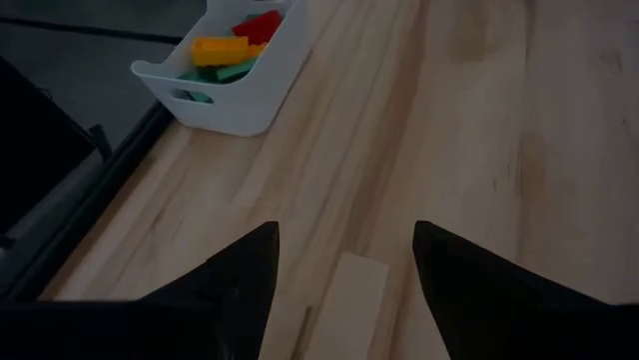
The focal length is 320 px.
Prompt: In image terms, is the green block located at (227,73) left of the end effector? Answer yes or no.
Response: yes

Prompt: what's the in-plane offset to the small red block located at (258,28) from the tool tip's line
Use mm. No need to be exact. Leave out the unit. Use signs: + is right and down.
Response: [-92, -100]

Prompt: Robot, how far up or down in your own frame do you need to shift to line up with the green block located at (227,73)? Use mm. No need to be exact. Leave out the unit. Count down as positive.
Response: -47

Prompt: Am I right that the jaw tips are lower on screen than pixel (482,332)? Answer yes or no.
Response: no

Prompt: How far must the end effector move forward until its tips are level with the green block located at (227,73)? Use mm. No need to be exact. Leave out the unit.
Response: 301

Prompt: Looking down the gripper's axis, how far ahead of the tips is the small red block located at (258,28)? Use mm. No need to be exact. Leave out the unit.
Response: 355

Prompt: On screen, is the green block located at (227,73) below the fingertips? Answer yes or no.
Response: no

